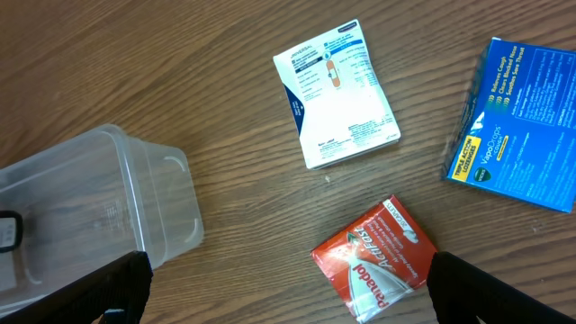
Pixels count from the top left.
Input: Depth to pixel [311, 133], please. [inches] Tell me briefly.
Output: Pixel [311, 133] sits 9.9 inches from the camera.
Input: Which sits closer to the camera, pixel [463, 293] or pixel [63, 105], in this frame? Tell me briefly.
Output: Of pixel [63, 105] and pixel [463, 293], the one nearer the lens is pixel [463, 293].
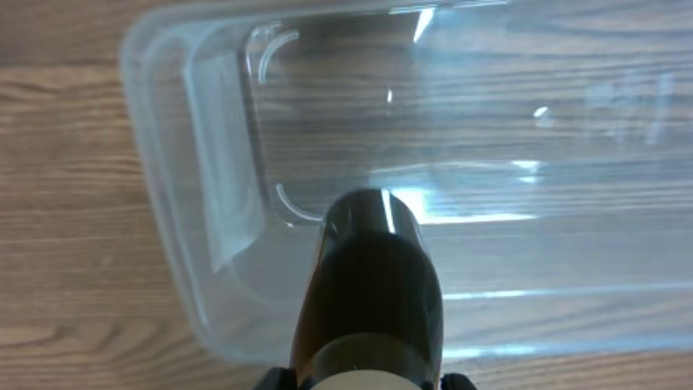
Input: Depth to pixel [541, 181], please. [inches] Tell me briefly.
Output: Pixel [541, 181] sits 10.2 inches from the camera.
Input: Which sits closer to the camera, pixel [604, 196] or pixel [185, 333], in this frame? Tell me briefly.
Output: Of pixel [185, 333] and pixel [604, 196], the one nearer the lens is pixel [604, 196].
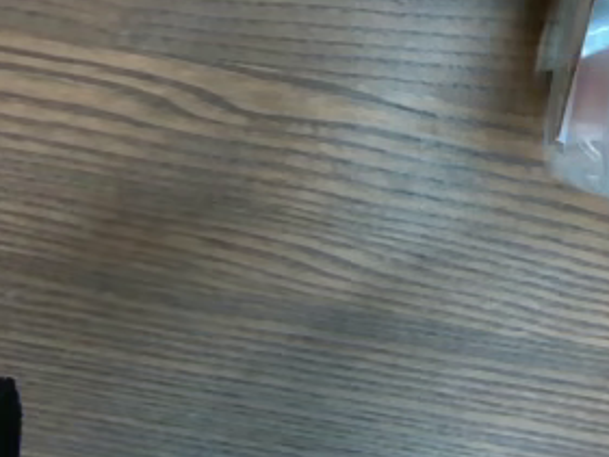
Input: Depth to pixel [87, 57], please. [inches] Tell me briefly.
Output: Pixel [87, 57] sits 9.0 inches from the camera.
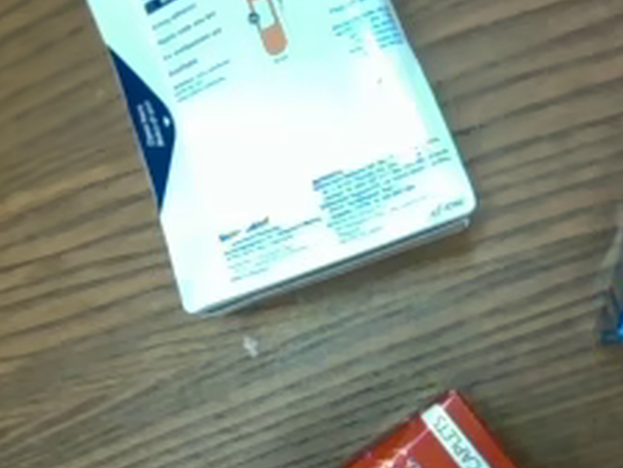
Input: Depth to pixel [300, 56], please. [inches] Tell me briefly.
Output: Pixel [300, 56] sits 9.7 inches from the camera.
